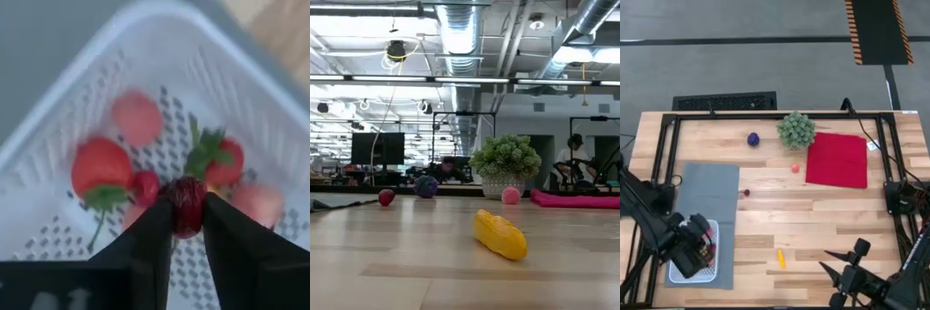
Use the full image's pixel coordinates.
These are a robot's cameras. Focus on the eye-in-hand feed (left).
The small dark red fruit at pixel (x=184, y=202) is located 0.007 metres from the end effector's fingertips.
